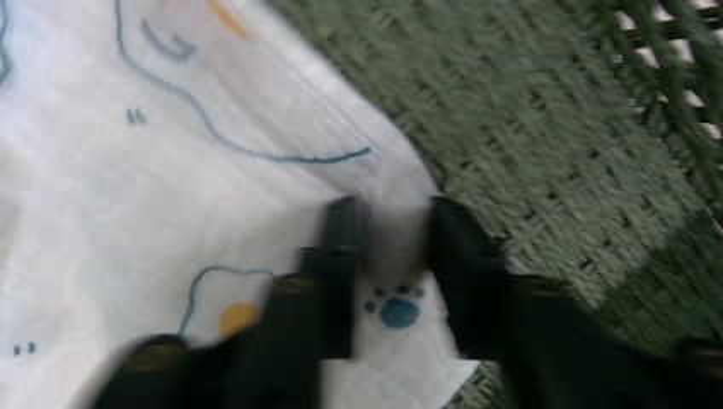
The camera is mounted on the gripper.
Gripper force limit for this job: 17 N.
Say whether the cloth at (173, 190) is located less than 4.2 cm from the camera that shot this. Nope.
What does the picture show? A dark two-fingered gripper is over a pale printed cloth that lies on a woven surface.
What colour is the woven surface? The woven surface is green.
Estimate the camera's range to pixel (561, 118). Roughly 11.5 cm.
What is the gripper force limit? 17 N
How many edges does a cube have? A cube has twelve edges.
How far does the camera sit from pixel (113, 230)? Roughly 8.7 cm.
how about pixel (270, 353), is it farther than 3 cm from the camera Yep.
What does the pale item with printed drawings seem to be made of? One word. Fabric
